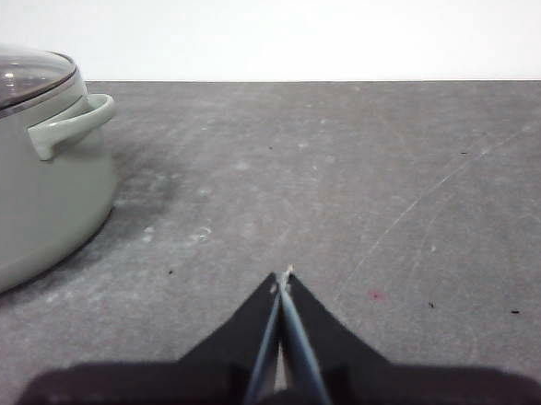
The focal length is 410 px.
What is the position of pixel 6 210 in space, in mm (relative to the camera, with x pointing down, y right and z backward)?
(5, -175, -282)

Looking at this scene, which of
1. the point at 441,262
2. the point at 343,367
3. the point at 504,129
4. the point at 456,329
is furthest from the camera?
the point at 504,129

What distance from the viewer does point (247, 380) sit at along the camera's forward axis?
0.236ft

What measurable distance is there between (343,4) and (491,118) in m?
0.31

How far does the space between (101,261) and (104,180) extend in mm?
69

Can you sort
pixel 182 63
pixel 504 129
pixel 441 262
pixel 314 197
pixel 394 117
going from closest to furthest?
pixel 441 262 < pixel 314 197 < pixel 504 129 < pixel 394 117 < pixel 182 63

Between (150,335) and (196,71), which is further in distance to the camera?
(196,71)

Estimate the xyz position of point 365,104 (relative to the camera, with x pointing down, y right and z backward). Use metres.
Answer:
(-0.150, 0.145, -0.631)

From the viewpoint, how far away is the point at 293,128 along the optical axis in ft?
1.87

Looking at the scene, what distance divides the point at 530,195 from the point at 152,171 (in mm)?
394

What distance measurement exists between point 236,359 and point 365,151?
441 millimetres

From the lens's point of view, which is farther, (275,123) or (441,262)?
(275,123)

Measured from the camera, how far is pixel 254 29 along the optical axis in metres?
0.74

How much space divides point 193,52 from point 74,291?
22.94 inches

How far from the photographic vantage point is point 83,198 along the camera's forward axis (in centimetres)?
33.2

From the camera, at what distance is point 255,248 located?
0.35m

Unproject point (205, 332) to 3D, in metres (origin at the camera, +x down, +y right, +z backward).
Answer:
(0.086, -0.043, -0.276)

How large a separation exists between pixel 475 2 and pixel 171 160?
526mm

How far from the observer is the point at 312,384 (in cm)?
8.0

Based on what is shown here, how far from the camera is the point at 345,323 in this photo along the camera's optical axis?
0.27m

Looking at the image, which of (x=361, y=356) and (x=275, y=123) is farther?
(x=275, y=123)

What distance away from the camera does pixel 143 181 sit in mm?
466

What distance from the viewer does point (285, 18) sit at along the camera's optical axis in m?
0.72
